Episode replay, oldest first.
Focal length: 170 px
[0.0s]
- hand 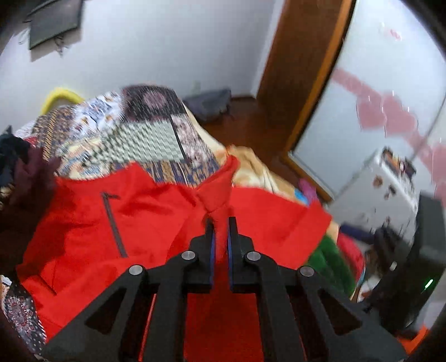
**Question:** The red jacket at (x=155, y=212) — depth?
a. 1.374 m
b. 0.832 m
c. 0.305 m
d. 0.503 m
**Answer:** c

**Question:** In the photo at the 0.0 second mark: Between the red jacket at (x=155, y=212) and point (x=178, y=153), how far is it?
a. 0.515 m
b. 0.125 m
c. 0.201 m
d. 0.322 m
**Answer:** c

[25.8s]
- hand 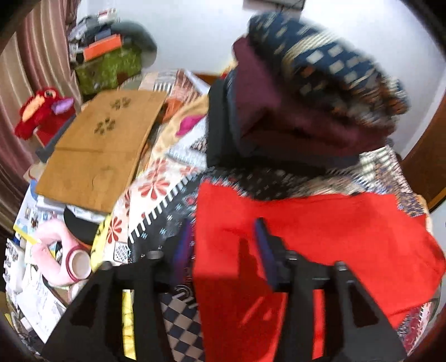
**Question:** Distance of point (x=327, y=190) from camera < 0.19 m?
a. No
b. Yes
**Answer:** a

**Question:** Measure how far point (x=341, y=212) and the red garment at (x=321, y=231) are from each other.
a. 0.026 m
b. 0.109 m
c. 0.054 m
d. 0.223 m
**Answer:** c

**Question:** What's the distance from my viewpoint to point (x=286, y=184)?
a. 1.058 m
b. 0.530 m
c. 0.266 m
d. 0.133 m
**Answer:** c

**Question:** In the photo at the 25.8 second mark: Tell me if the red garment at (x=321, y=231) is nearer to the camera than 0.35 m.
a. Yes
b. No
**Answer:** a

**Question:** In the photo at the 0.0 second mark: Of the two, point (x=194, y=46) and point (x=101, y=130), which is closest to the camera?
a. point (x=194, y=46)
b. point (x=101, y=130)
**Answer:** b

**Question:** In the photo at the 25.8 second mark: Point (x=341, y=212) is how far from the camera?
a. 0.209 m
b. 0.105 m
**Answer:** a

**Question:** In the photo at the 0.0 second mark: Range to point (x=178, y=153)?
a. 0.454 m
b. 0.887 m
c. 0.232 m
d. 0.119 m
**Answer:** a

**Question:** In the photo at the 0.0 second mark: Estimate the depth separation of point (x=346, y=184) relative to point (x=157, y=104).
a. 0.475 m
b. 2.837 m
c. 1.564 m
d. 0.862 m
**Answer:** a

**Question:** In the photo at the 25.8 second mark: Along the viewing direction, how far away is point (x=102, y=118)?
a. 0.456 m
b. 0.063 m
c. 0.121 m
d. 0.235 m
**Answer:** a

